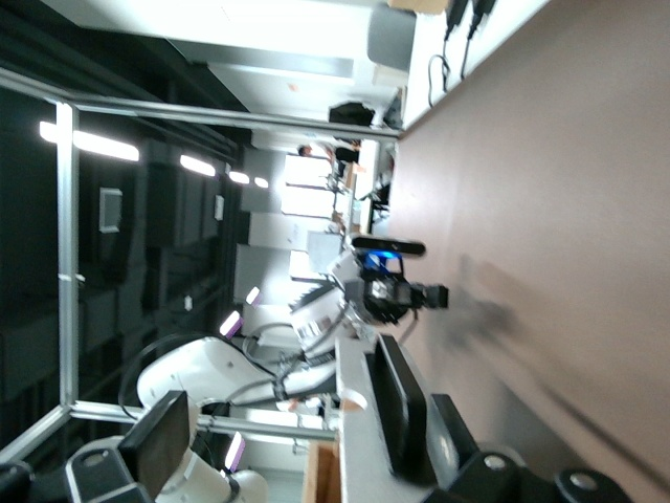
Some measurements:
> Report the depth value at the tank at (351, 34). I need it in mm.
no tank visible
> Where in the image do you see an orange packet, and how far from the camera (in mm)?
no orange packet in this image
> Give a pixel on a white panel, and its distance along the optical axis in mm.
(361, 430), 246 mm
